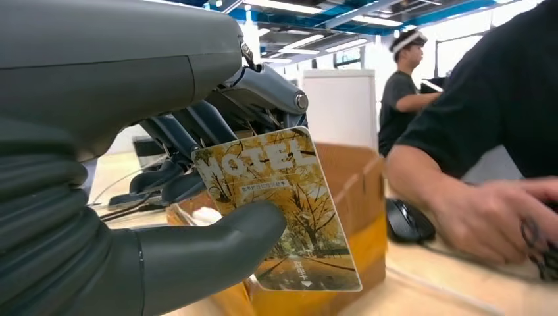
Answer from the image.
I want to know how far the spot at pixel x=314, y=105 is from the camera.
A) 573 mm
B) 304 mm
A
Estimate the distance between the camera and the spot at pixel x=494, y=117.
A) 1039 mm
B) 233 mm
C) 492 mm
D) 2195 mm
C
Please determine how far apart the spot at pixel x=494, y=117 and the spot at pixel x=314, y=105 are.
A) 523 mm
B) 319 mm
B
